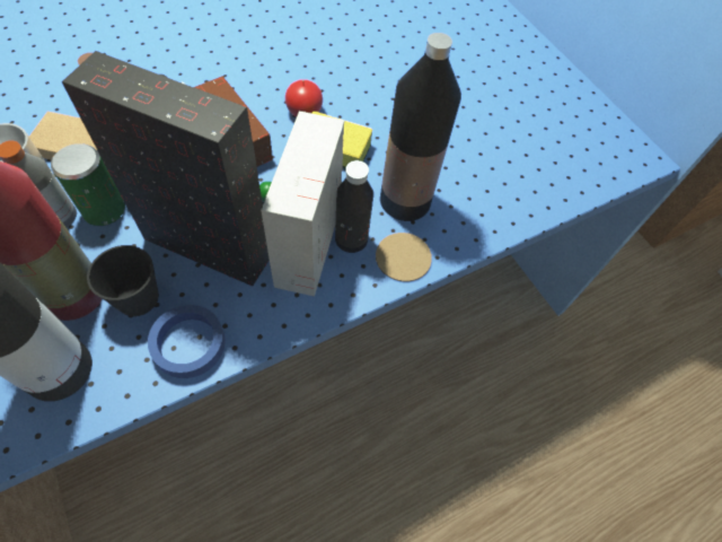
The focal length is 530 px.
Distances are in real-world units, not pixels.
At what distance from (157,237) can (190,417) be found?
65.5 centimetres

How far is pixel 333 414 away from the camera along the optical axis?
133.4 centimetres

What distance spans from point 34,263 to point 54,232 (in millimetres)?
44

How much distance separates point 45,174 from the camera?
0.758 meters

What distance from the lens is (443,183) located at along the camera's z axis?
3.060 feet

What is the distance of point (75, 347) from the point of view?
2.240ft

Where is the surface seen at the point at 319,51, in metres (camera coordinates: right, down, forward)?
(-0.084, -0.445, 1.085)

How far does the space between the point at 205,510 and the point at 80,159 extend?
833mm

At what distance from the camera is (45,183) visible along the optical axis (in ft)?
2.502

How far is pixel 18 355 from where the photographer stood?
58.6cm

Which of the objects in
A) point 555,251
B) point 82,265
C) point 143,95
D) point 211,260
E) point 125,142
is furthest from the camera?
point 555,251

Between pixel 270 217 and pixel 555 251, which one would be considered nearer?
pixel 270 217

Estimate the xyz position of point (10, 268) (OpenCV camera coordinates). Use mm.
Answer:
(-416, -3, 636)

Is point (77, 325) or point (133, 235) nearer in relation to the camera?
point (77, 325)

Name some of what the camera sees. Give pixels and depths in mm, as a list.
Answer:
- box (304,202): 649 mm
- can (88,184): 761 mm
- coaster (403,256): 847 mm

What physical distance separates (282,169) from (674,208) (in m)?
1.305

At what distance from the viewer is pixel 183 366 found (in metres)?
0.716

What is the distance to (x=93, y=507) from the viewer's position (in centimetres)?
119.8
